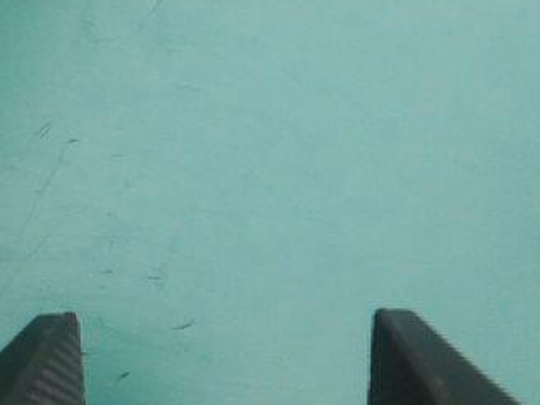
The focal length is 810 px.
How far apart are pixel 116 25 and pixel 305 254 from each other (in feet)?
0.44

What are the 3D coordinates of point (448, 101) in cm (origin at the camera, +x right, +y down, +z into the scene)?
(8.5, -4.9, 39.6)

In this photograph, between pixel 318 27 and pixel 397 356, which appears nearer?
pixel 397 356

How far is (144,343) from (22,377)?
246mm

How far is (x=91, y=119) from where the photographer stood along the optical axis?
351 mm

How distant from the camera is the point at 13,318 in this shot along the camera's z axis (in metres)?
0.33

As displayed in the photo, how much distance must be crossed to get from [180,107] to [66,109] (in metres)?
0.05

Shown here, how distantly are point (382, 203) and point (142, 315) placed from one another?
12.0cm

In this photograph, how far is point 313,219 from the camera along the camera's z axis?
0.37 meters

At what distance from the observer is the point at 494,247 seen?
387mm

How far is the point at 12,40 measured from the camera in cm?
34.7

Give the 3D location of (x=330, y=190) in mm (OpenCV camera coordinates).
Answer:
(27, -6, 372)

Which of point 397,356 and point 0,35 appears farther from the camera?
point 0,35

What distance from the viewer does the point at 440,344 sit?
10.9cm

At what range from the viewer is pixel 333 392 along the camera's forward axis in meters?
0.35

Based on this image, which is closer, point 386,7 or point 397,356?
point 397,356

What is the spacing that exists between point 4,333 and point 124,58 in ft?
0.42

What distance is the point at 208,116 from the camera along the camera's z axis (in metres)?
0.36

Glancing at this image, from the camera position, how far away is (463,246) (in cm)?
38.3

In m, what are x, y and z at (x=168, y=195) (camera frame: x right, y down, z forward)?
(-0.044, -0.003, 0.353)

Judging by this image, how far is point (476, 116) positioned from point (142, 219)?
0.554ft
